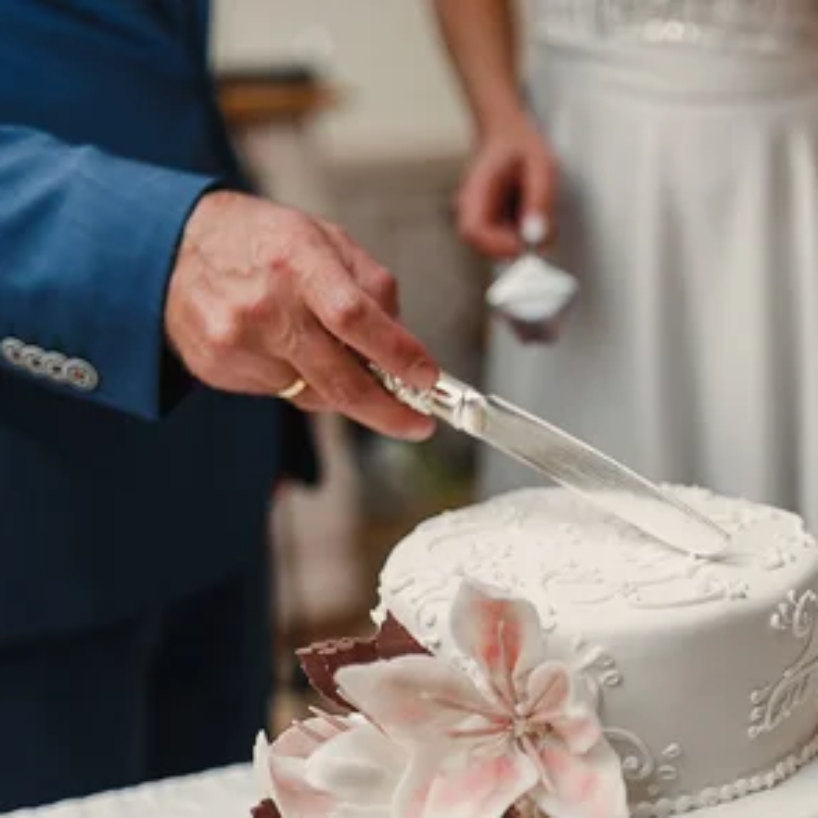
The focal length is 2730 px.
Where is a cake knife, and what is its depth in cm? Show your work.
Position in the image: (563, 460)
Opposite edges: (368, 363), (724, 546)
Apparent size = √((724 - 368)² + (546 - 363)²) = 400 px
Physical size ≈ 18.3 cm
Depth = focal length × physical size / apparent size = 2730 × 18.3 / 400 = 124.9 cm
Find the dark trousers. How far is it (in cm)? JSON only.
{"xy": [65, 708], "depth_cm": 147.9}
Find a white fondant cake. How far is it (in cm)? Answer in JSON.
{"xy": [596, 774], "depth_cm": 111.6}
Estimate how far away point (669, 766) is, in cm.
118.3
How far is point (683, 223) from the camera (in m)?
1.754
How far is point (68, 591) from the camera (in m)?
1.446
